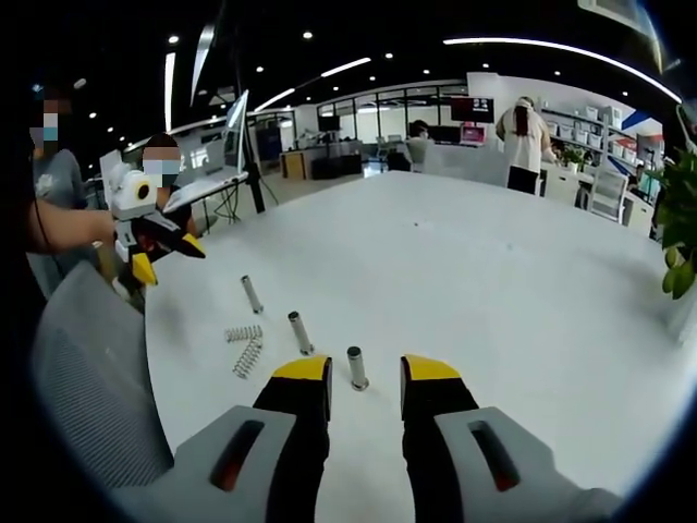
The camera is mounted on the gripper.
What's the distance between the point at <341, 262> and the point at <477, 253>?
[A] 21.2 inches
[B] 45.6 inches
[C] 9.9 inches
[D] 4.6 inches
C

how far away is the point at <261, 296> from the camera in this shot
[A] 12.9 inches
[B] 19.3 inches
A

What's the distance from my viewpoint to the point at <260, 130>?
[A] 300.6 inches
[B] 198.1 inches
B

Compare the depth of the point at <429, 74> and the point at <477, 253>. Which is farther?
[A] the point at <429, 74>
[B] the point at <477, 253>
A

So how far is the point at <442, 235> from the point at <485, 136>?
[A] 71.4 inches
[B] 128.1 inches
B

